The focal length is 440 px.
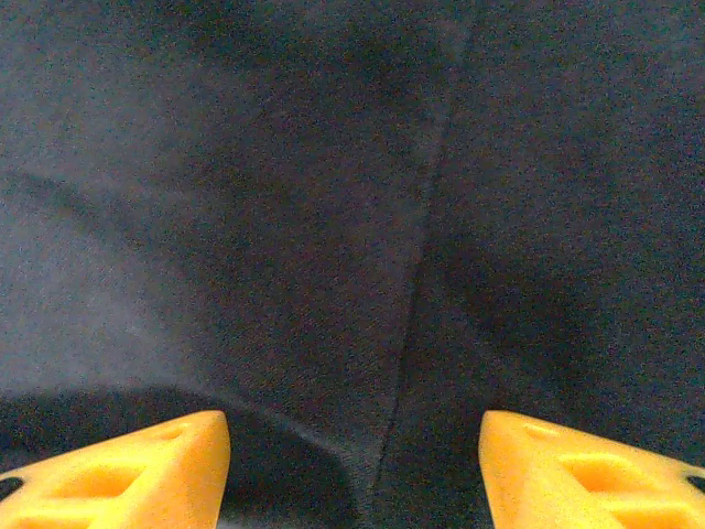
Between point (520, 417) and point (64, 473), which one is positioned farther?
point (520, 417)

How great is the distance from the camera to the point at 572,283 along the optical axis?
0.10 metres

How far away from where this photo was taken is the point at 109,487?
0.236 feet

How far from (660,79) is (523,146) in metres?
0.03

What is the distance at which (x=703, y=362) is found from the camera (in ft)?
0.30

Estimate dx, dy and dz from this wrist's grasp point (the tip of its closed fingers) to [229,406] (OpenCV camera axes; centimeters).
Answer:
(-3.0, -0.3, 0.9)

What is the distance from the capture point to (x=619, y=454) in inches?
2.77

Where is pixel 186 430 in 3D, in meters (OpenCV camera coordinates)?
(-0.031, 0.030, 0.080)

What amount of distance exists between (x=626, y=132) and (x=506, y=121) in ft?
0.08

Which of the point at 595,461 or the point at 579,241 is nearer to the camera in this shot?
the point at 595,461

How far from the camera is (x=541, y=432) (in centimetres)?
7.9

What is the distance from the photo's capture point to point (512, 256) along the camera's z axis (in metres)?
0.10

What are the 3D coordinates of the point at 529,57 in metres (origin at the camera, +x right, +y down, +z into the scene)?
(0.039, -0.046, 0.094)

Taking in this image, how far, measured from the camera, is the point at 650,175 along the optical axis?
0.09 meters

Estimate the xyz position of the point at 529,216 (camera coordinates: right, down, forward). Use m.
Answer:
(0.039, -0.012, 0.096)

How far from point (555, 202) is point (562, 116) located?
19 millimetres

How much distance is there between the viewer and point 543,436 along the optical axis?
0.08 metres

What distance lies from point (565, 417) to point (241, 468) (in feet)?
0.25

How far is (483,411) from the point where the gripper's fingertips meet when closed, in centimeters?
3.0

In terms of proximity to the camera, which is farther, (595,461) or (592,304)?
(592,304)

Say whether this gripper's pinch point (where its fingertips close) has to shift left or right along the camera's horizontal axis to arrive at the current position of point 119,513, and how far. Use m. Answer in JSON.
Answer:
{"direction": "left", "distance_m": 0.031}

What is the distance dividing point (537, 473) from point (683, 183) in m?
0.07

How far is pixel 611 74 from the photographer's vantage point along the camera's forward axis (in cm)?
9.1
